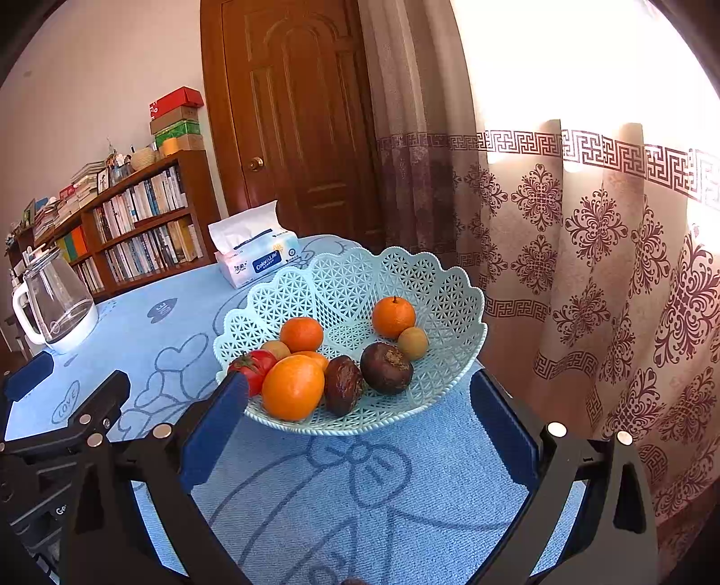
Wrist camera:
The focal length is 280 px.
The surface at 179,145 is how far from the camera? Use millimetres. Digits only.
923
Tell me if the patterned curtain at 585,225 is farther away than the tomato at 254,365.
Yep
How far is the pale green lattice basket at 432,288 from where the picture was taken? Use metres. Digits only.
0.260
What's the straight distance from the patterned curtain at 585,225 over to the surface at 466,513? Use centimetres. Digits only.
40.2
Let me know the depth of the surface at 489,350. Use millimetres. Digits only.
701
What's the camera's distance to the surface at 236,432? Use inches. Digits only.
7.2
